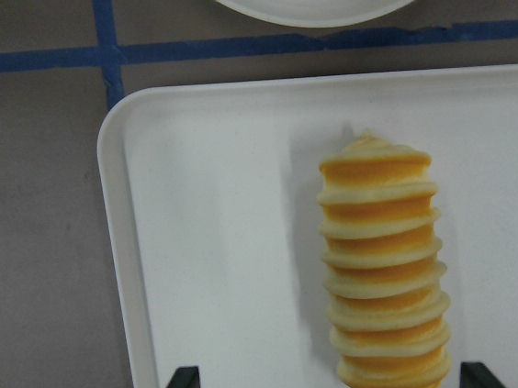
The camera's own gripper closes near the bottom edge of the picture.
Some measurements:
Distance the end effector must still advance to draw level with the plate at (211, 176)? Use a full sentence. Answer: Looking down the gripper's axis, the fingertips are behind the plate at (211, 176) by 91 mm.
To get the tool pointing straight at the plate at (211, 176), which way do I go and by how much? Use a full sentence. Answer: In the wrist camera view, aligning the jaws with the plate at (211, 176) takes a move of 60 mm to the left and 73 mm up.
